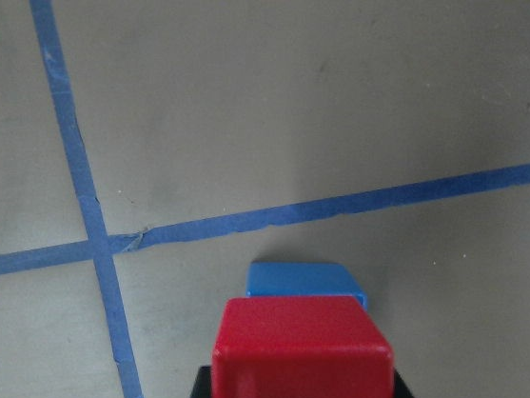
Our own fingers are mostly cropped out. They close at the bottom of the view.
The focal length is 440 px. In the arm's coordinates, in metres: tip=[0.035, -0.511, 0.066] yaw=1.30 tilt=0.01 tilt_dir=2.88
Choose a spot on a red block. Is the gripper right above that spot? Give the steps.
Red block: pixel (300, 376)
Where the gripper would land: (295, 387)
Offset right in the picture ≈ -0.001 m
Offset up in the picture ≈ 0.022 m
Picture right, in the arm's axes = (cos(yaw), sin(yaw)) = (cos(1.30), sin(1.30)) = (0.267, 0.964)
Picture up, in the arm's axes = (-sin(yaw), cos(yaw)) = (-0.964, 0.267)
Move = offset right · picture right + offset up · picture up = -0.001 · (0.267, 0.964) + 0.022 · (-0.964, 0.267) = (-0.021, 0.005) m
New position = tip + move = (0.035, -0.511) + (-0.021, 0.005) = (0.014, -0.506) m
Distance to move = √((-0.021)² + 0.005²) = 0.022 m
Lined up (within 0.02 m)? 0.022 ≥ 0.02, so no
